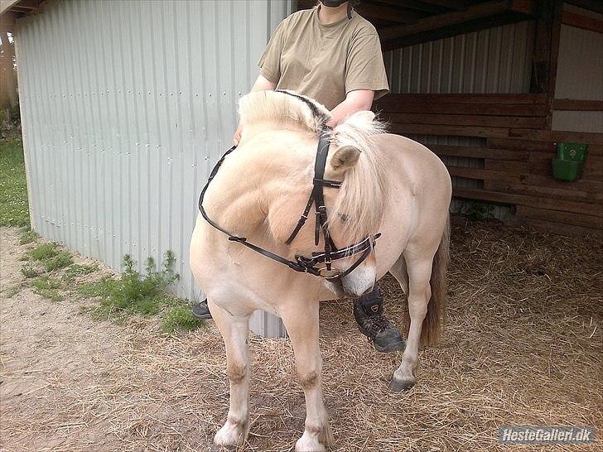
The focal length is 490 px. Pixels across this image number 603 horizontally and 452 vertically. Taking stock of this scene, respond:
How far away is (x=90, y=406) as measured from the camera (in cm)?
288

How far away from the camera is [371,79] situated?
2.29 metres

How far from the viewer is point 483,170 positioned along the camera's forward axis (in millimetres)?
7000

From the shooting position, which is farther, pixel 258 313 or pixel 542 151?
pixel 542 151

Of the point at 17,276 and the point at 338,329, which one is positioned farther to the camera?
the point at 17,276

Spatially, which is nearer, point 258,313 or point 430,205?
point 430,205

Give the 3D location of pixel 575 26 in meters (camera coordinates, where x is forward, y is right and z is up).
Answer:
(6.55, 3.65, 2.66)

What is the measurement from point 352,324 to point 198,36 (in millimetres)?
2535

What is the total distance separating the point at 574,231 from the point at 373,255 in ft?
18.3

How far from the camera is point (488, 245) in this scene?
234 inches

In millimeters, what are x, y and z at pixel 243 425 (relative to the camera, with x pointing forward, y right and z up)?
(2527, -300, -1025)

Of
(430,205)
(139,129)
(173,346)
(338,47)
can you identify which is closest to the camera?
(338,47)

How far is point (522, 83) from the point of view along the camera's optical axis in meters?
6.76

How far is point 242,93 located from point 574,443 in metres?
2.91

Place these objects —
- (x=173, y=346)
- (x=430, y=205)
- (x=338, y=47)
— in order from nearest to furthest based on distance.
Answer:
(x=338, y=47) → (x=430, y=205) → (x=173, y=346)

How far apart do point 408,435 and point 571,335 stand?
190cm

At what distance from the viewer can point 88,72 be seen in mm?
4969

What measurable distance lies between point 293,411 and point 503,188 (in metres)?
5.19

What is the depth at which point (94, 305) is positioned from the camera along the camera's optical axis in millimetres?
4309

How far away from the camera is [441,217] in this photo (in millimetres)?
2957

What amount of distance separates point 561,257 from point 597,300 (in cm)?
116

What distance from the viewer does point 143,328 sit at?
385 cm

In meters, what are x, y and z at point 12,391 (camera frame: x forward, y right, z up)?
(3.09, -1.82, -1.04)
